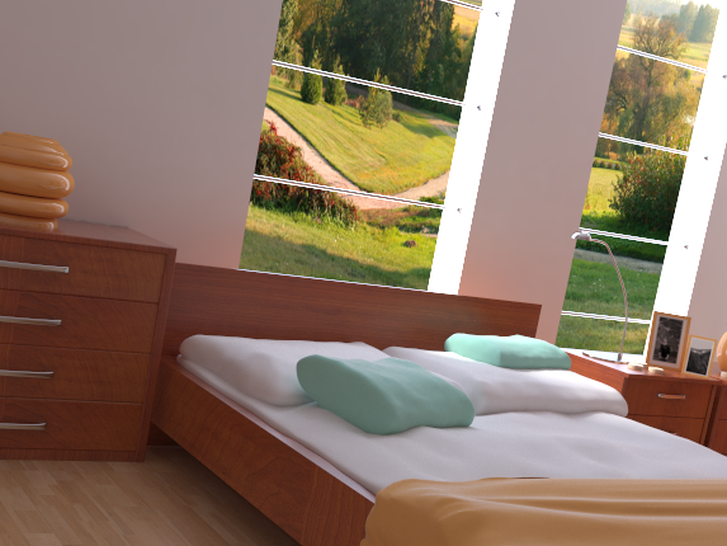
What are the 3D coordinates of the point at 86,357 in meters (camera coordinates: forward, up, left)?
(3.03, -0.23, 0.75)

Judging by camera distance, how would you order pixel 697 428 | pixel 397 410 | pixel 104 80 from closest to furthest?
pixel 397 410 < pixel 104 80 < pixel 697 428

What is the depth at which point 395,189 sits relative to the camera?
627 centimetres

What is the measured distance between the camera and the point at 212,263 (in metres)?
3.62

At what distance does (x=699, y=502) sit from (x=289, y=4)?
405cm

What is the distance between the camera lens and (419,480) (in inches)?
90.1

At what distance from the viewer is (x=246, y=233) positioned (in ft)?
19.6

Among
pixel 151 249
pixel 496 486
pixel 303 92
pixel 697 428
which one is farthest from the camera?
pixel 303 92

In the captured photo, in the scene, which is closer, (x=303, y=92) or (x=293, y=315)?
(x=293, y=315)

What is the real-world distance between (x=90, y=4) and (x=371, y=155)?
3.03 metres

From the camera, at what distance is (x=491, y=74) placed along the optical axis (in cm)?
411

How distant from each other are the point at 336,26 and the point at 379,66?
0.32 m

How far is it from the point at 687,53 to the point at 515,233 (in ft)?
9.44

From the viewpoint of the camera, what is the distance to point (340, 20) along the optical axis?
6007mm

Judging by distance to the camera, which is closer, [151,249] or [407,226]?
[151,249]

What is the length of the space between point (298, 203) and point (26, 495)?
3516mm

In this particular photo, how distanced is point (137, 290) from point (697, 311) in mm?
2661

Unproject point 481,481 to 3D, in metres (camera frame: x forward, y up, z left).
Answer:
(2.38, -0.44, -0.25)

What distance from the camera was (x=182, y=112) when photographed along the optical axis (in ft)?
11.4

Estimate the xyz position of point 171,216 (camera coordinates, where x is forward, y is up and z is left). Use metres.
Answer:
(3.52, 0.18, 0.60)

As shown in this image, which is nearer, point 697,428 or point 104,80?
point 104,80

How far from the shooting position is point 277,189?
19.7ft

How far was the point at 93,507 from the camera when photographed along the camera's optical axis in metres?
2.72
